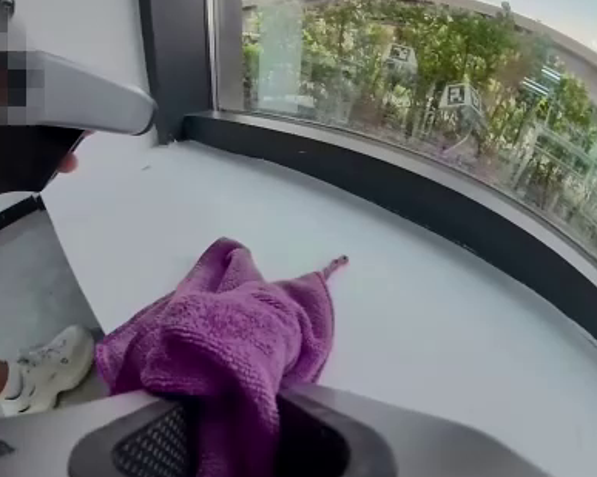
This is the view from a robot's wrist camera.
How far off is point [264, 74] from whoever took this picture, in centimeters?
around 38.8 centimeters
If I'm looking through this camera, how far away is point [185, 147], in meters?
around 0.399 meters
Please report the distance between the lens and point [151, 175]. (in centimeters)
around 29.8 centimeters
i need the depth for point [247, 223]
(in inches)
around 9.2 inches
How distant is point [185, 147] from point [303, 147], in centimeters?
around 24.1 centimeters
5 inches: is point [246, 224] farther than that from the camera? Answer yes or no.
yes
